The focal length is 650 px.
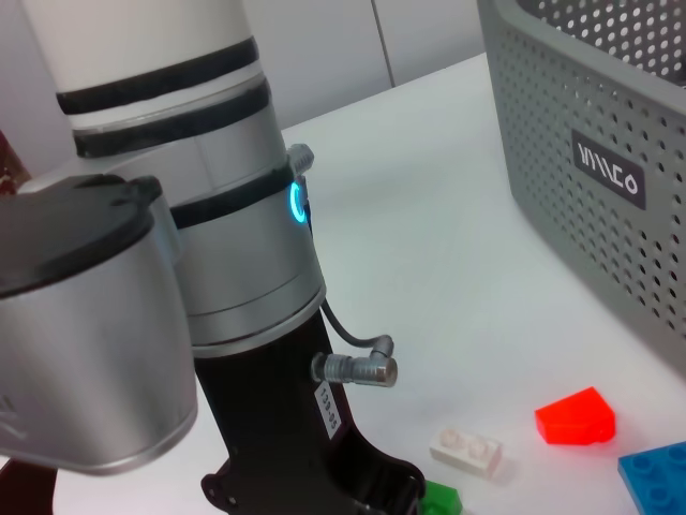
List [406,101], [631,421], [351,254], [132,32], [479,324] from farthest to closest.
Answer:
[406,101] → [351,254] → [479,324] → [631,421] → [132,32]

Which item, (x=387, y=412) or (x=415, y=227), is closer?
(x=387, y=412)

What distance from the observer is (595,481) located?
11.57 inches

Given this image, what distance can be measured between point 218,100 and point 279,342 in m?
0.08

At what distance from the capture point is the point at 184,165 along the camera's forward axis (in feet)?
0.61

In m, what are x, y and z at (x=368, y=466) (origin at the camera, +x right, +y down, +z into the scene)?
(0.007, 0.078, 0.249)

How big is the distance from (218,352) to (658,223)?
0.19 metres

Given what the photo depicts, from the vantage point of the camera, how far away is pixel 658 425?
306 millimetres

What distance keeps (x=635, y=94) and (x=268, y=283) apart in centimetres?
15.8

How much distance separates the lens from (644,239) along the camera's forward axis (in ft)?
0.95

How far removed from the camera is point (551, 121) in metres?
0.33

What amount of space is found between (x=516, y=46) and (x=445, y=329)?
163 mm

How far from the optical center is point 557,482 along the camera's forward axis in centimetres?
29.8

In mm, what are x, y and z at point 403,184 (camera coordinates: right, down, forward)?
(44, -62, 526)

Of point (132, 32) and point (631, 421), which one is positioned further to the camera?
point (631, 421)

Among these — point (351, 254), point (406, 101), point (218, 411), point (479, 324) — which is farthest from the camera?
point (406, 101)

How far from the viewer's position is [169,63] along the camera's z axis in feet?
0.58

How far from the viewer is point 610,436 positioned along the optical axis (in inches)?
11.99

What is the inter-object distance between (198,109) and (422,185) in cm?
34.9

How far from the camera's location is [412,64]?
69.9 centimetres

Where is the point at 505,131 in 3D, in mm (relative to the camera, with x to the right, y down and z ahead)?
(97, -81, 405)

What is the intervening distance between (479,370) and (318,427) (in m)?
0.15
